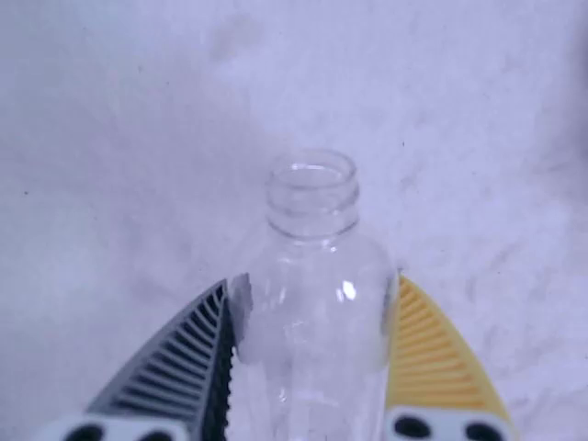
Prompt: distance from camera to pixel (439, 335)?
Response: around 4.0 inches

Prompt: What is the distance between pixel (323, 152) and pixel (439, 335), measured point to point?
Response: around 3.3 inches

Prompt: How far is pixel (23, 225) from where the picture was taken?
Response: around 6.4 inches

